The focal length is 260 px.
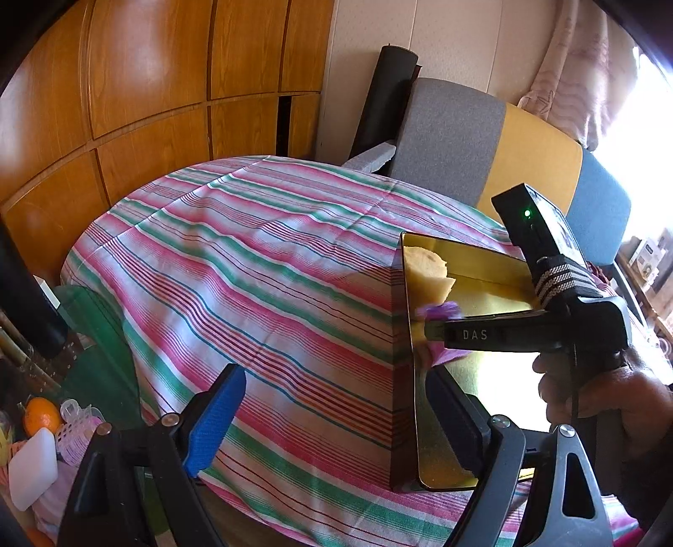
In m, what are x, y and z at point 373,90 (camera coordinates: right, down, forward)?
(0.165, -0.869, 0.837)

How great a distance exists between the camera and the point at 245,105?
68.4 centimetres

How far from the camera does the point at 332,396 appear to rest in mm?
202

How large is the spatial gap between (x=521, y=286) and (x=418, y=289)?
8.62 inches

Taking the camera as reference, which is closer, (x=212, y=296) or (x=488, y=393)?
(x=488, y=393)

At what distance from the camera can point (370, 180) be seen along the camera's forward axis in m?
0.500

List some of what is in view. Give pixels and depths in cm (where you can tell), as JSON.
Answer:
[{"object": "striped tablecloth", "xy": [252, 261], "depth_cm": 30.7}, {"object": "pink basket", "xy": [80, 428]}, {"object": "gold-lined tin", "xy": [483, 378], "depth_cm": 22.3}, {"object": "purple packet", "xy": [437, 314], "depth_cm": 22.4}, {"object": "white block", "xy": [31, 467]}, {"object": "pale yellow spongy block", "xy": [425, 274], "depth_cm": 24.5}]

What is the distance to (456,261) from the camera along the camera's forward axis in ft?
1.033

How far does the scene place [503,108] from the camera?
62.3 cm

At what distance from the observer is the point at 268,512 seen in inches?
5.23

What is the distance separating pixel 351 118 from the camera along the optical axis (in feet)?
3.619

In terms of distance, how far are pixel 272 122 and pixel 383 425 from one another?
1084 millimetres

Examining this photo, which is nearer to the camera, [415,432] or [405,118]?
[415,432]

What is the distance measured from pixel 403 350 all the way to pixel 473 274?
0.661ft

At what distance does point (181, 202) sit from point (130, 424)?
0.391 meters

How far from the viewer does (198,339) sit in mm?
220

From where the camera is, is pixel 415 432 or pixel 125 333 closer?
pixel 415 432

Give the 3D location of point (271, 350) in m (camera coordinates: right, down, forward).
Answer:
(-0.057, 0.050, 0.226)
